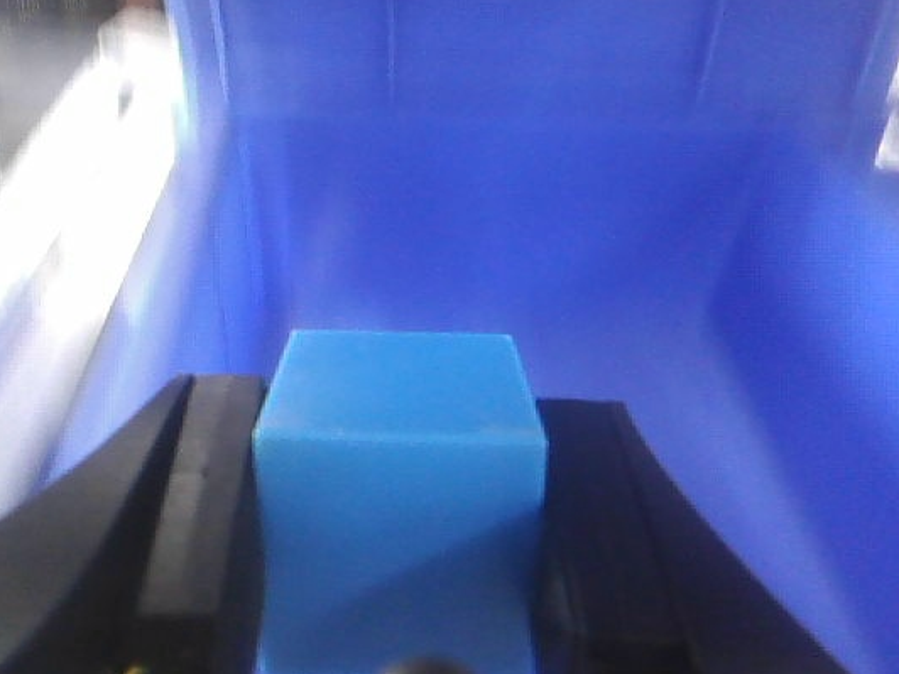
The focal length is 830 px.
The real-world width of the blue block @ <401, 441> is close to 0.032 meters.
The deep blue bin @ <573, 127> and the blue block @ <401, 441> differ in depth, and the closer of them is the blue block.
